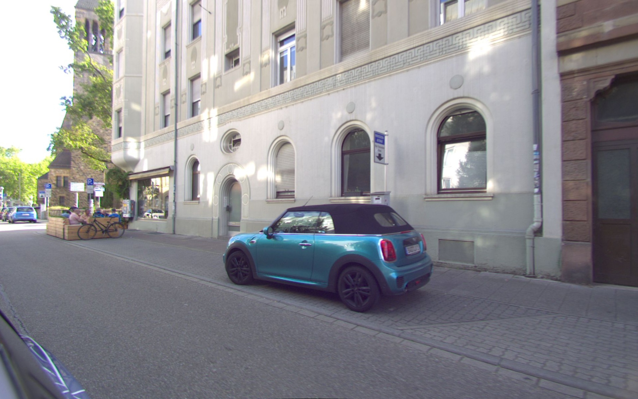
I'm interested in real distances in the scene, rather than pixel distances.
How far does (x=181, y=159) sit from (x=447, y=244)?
42.7 feet

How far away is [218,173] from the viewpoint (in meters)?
13.9

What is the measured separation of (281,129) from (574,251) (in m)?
8.55

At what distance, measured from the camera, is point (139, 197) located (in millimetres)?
20219

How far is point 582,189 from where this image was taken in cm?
578

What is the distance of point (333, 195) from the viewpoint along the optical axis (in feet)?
32.1

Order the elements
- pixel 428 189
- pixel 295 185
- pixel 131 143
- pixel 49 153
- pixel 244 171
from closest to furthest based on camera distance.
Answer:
pixel 428 189 → pixel 295 185 → pixel 244 171 → pixel 131 143 → pixel 49 153

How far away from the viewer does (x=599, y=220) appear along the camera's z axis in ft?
19.0

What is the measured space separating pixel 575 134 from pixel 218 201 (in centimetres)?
1183

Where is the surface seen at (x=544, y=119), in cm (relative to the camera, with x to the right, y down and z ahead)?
(438, -146, 631)

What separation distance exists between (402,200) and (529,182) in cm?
270

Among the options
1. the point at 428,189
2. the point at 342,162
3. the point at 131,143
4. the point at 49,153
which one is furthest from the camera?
the point at 49,153

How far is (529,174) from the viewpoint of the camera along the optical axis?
21.1 ft

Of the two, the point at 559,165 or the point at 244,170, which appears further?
the point at 244,170

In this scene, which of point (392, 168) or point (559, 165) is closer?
point (559, 165)

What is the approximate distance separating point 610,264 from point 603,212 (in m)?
0.87

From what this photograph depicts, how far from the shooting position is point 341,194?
9835 millimetres

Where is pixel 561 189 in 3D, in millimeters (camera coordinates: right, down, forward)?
(4461, -155, 5974)

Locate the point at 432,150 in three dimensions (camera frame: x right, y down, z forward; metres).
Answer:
(2.80, -1.11, 7.83)

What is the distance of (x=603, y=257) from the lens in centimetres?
577

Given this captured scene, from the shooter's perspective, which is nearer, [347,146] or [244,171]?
[347,146]

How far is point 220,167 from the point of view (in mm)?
13801

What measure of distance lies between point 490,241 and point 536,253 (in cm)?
83
